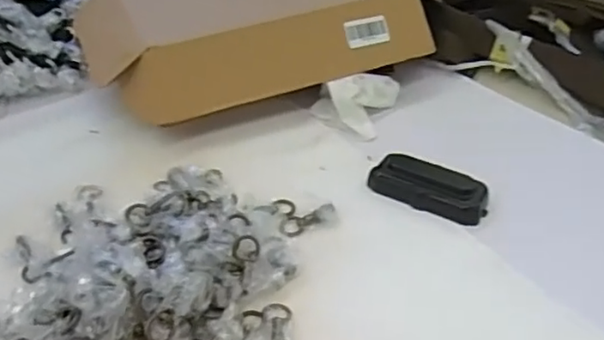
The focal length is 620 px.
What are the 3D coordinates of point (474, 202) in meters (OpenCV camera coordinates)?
(0.153, 0.028, 0.546)

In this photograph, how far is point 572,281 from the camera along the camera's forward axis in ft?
1.63

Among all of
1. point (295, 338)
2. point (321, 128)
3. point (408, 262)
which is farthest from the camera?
point (321, 128)

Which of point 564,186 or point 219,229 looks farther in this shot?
point 564,186

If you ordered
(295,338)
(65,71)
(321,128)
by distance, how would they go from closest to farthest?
1. (295,338)
2. (321,128)
3. (65,71)

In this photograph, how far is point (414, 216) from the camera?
0.55m

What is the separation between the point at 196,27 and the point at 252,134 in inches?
9.09

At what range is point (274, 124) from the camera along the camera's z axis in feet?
2.22

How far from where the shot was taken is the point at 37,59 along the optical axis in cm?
73.8

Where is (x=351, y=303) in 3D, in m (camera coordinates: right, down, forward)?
(0.037, 0.101, 0.469)

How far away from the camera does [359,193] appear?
57.5 cm

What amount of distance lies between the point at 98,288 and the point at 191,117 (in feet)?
0.95

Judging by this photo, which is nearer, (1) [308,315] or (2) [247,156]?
(1) [308,315]

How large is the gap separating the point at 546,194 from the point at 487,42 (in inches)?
9.39

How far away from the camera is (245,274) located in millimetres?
477

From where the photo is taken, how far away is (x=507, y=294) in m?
0.48

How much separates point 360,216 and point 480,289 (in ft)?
0.39

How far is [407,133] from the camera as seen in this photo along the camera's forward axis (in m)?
0.66

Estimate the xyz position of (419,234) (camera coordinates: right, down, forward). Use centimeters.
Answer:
(10.1, 5.5, 52.8)

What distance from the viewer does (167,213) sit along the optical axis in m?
0.53

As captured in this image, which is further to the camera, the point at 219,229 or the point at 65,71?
the point at 65,71

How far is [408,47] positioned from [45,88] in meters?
0.43

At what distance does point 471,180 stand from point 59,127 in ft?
1.46
